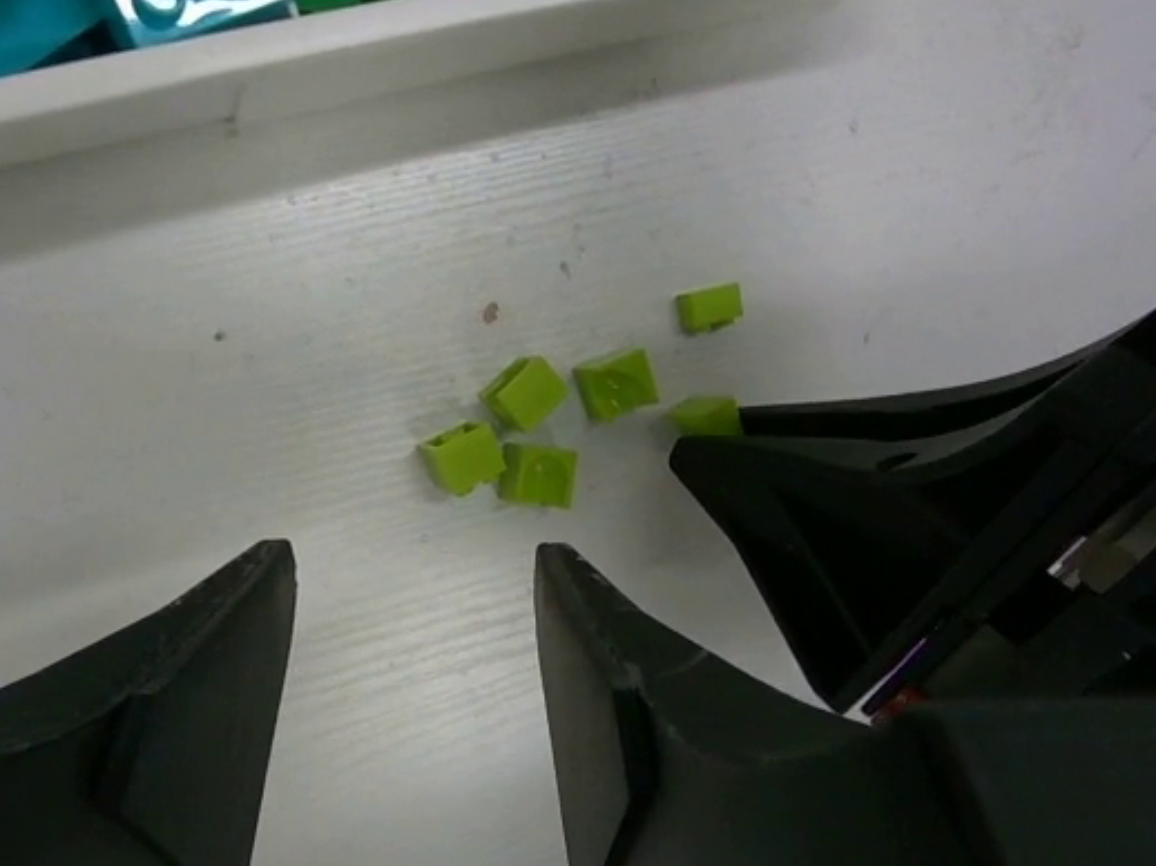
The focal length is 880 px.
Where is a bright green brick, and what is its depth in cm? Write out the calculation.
Pixel: (463, 458)
Endpoints: (431, 474), (497, 444)
Size in the image = √((497 − 431)² + (474 − 444)²) = 72 px
Real size ≈ 1.9 cm
Distance from the camera = focal length × real size / size in the image = 880 × 1.9 / 72 = 23.2 cm
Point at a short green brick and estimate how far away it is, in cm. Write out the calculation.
Pixel: (706, 309)
Endpoints: (678, 315), (742, 302)
Size in the image = √((742 − 678)² + (315 − 302)²) = 65 px
Real size ≈ 1.9 cm
Distance from the camera = focal length × real size / size in the image = 880 × 1.9 / 65 = 25.7 cm
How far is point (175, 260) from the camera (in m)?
0.208
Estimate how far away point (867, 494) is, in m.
0.187
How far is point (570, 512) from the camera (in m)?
0.246
